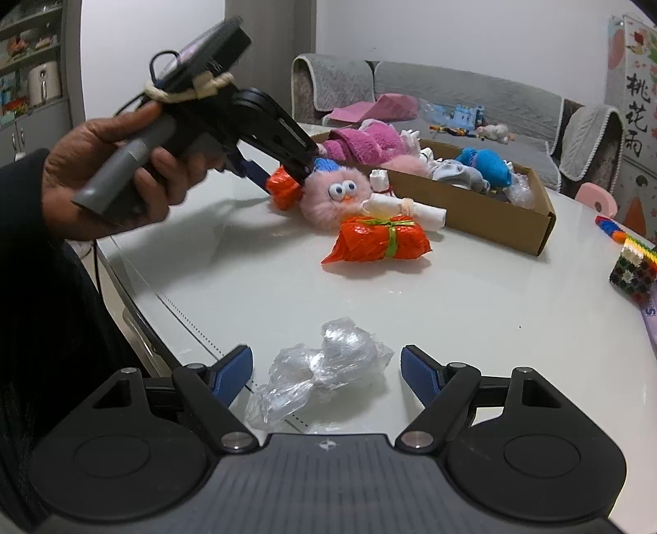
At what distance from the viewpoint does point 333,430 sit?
13.6 centimetres

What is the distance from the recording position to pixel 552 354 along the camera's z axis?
16.6cm

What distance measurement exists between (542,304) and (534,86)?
1.690 metres

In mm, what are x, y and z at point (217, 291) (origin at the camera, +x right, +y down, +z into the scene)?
(-81, 7, 218)

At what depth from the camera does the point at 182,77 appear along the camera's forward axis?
0.515 ft

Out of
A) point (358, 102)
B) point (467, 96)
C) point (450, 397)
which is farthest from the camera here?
point (358, 102)

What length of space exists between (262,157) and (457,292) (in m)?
0.417

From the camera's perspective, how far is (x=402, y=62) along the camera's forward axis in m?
1.498

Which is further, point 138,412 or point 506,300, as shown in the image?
point 506,300

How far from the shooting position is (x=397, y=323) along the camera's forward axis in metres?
0.194

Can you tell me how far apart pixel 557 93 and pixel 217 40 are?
6.090ft

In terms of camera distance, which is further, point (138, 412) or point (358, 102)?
point (358, 102)

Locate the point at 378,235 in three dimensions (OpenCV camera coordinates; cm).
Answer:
(3.9, -3.4, 22.7)

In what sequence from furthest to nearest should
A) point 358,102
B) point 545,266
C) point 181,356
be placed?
1. point 358,102
2. point 545,266
3. point 181,356

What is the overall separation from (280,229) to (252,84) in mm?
1904

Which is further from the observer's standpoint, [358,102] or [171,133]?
[358,102]

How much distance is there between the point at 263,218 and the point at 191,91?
160mm

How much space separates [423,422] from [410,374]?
2.54 inches

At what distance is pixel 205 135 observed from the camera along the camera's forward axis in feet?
0.696

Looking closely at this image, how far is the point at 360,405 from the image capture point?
0.148 meters

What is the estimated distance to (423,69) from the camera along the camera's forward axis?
1436mm

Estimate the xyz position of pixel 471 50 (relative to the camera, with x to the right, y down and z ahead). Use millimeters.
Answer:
(849, -1359, 1272)

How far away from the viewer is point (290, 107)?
6.477 feet
